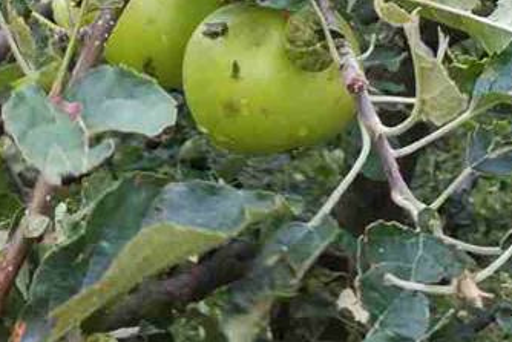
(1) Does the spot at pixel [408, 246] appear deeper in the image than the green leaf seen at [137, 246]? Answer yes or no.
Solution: yes
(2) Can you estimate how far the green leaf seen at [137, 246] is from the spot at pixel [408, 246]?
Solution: 14.4 cm
